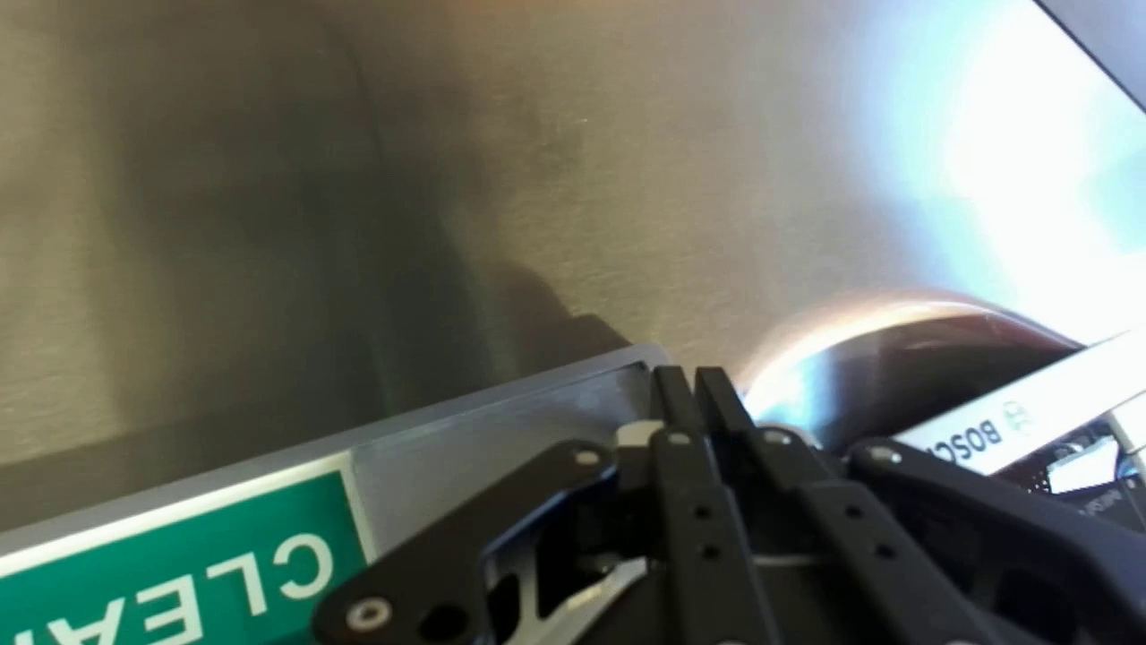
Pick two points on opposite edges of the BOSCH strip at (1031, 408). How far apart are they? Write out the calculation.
True size: about 2.2 cm
Endpoints: (1018, 379), (1048, 444)
Size in pixels = sqrt((1048 - 1018)^2 + (444 - 379)^2) = 72 px
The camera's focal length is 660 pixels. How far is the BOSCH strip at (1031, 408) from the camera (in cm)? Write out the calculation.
Distance from the camera = focal length * true size / size in pixels = 660 * 2.2 / 72 = 20.2 cm
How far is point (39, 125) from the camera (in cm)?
18.4
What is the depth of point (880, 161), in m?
0.27
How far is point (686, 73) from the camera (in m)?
0.27
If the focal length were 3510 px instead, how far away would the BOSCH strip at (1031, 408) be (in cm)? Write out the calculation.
Distance from the camera = focal length * true size / size in pixels = 3510 * 2.2 / 72 = 107.3 cm
